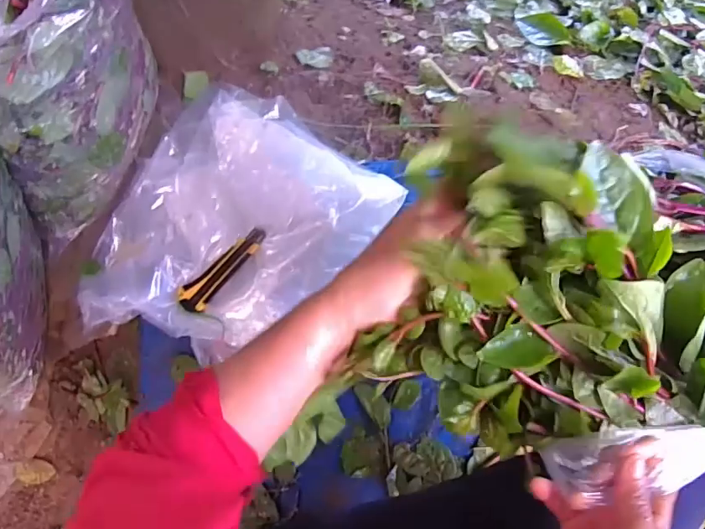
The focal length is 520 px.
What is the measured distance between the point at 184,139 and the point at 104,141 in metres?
0.12

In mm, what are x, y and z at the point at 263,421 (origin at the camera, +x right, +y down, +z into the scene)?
(-61, 103, 331)

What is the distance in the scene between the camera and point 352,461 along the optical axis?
27.35 inches

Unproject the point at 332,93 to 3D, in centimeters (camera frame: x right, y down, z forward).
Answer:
(-3.8, -28.6, 83.7)

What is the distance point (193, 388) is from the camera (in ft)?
1.04

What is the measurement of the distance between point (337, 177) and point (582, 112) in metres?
0.53

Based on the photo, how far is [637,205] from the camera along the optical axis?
0.978 ft

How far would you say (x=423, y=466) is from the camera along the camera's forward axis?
0.69 m

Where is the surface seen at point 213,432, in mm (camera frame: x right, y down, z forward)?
(-89, 103, 303)

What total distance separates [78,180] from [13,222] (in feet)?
0.37

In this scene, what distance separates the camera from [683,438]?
26.0cm

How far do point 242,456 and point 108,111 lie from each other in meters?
0.48

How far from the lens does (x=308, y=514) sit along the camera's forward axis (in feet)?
2.23

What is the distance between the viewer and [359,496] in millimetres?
675

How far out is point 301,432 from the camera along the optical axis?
0.37 meters

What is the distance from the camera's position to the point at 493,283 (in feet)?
0.97
